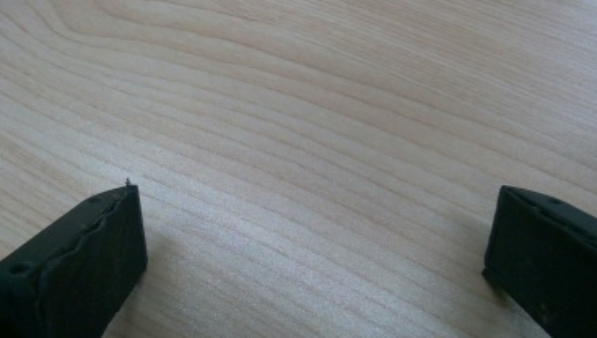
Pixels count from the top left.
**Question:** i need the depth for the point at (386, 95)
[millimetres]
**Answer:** The depth is 123 mm.

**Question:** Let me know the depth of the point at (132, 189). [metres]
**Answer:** The camera is 0.078 m from the point at (132, 189).

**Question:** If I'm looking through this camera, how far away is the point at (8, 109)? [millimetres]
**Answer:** Around 116 mm.

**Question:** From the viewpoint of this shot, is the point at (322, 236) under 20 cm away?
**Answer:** yes

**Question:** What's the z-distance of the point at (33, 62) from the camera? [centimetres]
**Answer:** About 12.6 cm.

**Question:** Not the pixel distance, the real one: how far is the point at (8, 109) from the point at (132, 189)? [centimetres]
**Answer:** My estimate is 7.6 cm.

